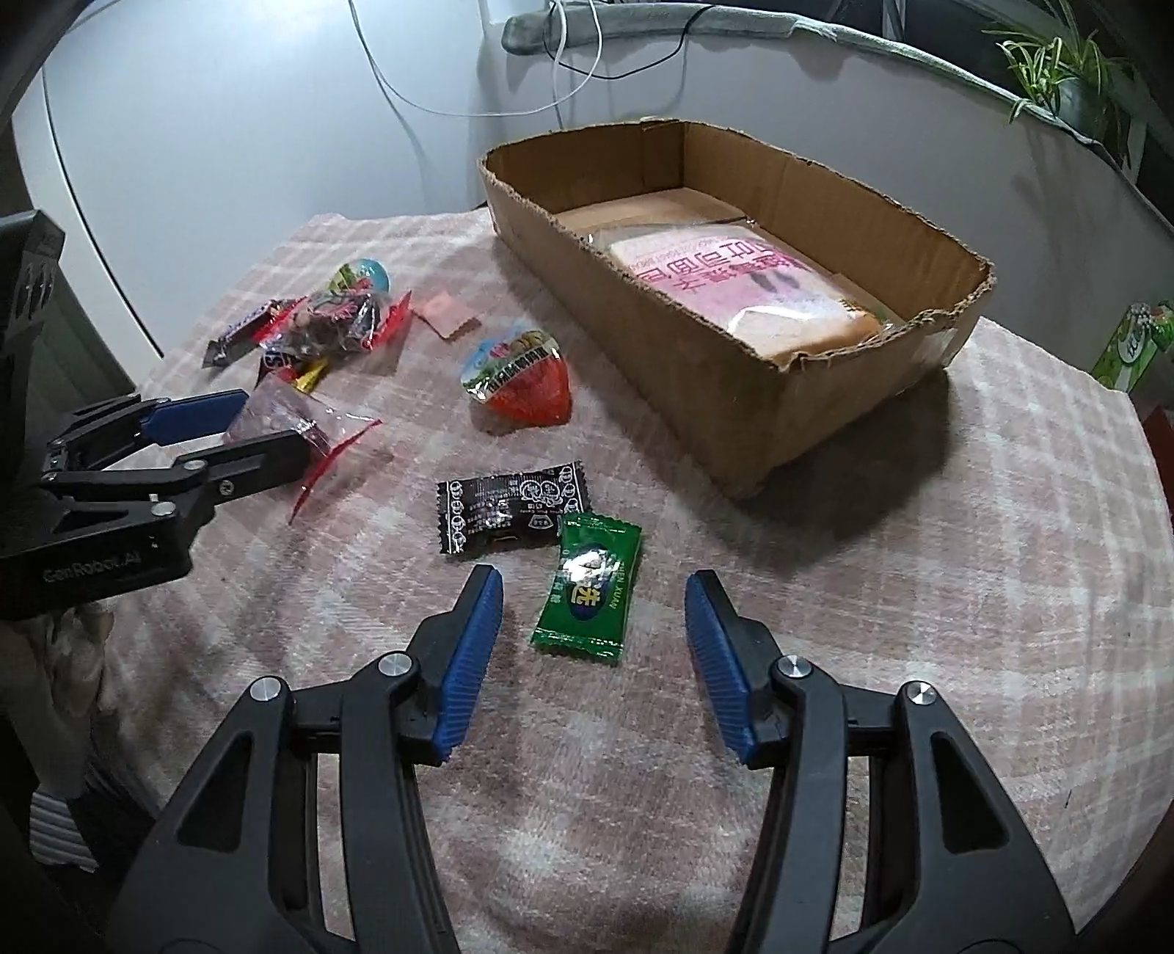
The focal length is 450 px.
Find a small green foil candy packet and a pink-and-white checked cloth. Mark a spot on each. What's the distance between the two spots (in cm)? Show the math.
Small green foil candy packet: at (585, 614), depth ≈ 12.4 cm
Pink-and-white checked cloth: at (907, 577), depth ≈ 12.4 cm
Gap across the image ≈ 11.0 cm
Depth gap = 12.4 − 12.4 = 0.0 cm
Distance = √(gap across the image² + depth gap²) = √(11.0² + 0.0²) = 11.0 cm
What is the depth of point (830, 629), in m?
0.118
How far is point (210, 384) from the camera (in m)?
0.221
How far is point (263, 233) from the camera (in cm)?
33.4
